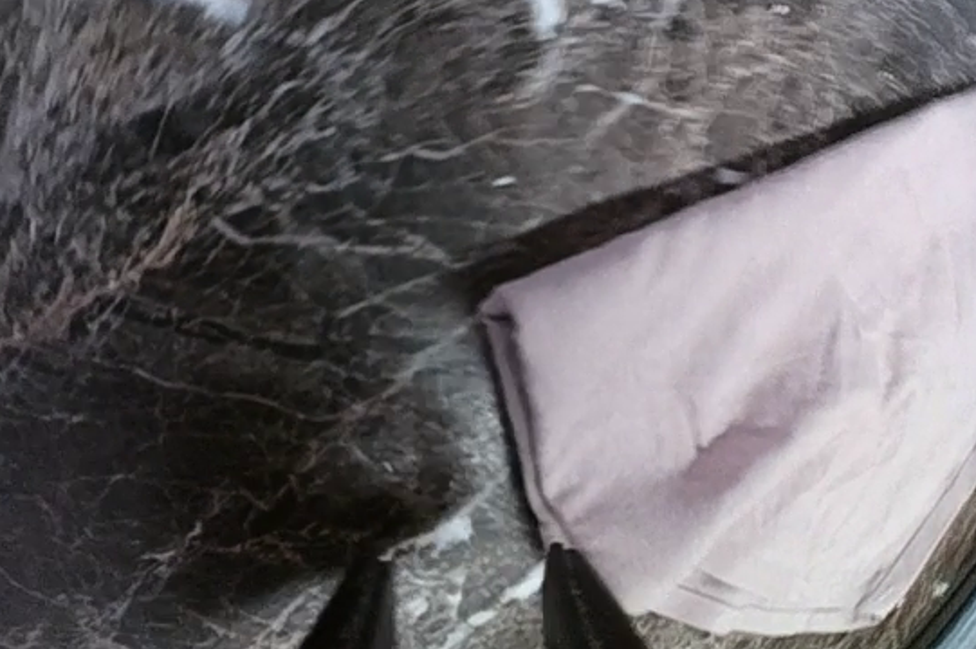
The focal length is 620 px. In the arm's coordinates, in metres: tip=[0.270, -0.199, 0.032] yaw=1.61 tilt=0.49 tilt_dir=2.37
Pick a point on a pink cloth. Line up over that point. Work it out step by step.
Pink cloth: pixel (765, 392)
Spot straight below the gripper: (432, 524)
Gap right in the picture ≈ 0.075 m
Gap up in the picture ≈ 0.018 m
Picture right, in the arm's axes = (cos(yaw), sin(yaw)) = (cos(1.61), sin(1.61)) = (-0.039, 0.999)
Picture up, in the arm's axes = (-sin(yaw), cos(yaw)) = (-0.999, -0.039)
Move = gap right × picture right + gap up × picture up = 0.075 × (-0.039, 0.999) + 0.018 × (-0.999, -0.039) = (-0.021, 0.074) m
Goal = tip + move = (0.270, -0.199) + (-0.021, 0.074) = (0.249, -0.125) m
Distance to move = √((-0.021)² + 0.074²) = 0.077 m
Lined up before the move (within 0.02 m)? 0.077 ≥ 0.02, so no
